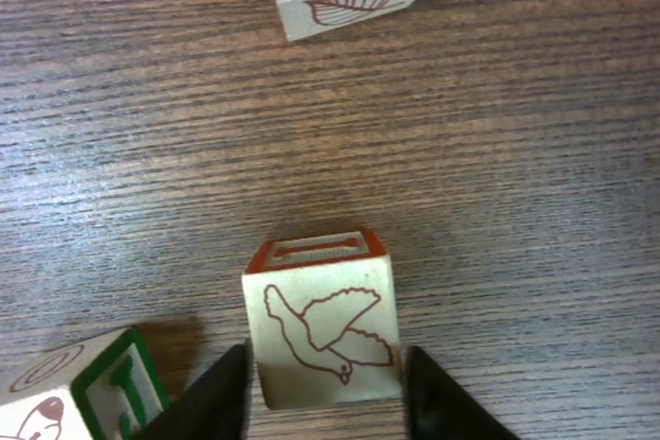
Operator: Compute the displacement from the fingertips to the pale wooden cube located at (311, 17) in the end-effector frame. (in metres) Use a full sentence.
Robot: The hand-frame displacement from the fingertips to the pale wooden cube located at (311, 17) is 0.004 metres left, 0.076 metres up and 0.044 metres forward.
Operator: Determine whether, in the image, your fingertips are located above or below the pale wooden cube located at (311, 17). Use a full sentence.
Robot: In the image, the fingertips are below the pale wooden cube located at (311, 17).
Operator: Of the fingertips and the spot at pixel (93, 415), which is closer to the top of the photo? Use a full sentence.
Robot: The fingertips are closer to the top edge than the spot at pixel (93, 415).
